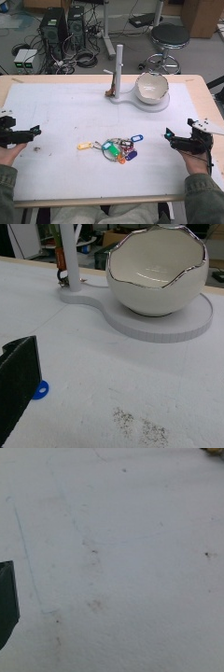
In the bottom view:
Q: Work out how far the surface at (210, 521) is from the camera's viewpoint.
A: It's roughly 28.8cm from the lens.
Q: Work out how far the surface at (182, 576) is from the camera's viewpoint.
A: It's roughly 23.7cm from the lens.
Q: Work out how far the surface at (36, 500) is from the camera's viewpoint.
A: It's roughly 27.6cm from the lens.
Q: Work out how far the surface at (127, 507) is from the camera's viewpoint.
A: It's roughly 28.6cm from the lens.
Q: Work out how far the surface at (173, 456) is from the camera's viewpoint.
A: It's roughly 36.5cm from the lens.
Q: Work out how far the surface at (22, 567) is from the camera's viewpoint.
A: It's roughly 22.2cm from the lens.
